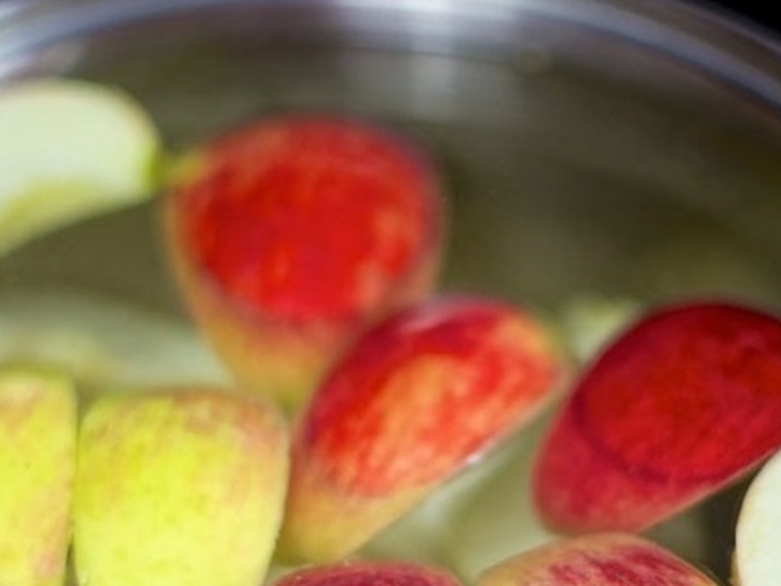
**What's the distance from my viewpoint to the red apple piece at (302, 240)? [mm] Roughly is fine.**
approximately 572 millimetres

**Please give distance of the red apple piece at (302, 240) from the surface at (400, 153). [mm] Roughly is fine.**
approximately 46 millimetres

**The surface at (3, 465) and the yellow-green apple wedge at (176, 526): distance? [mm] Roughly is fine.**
approximately 38 millimetres

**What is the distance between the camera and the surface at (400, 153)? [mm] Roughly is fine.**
approximately 606 millimetres

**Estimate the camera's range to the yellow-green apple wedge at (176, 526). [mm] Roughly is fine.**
approximately 495 millimetres

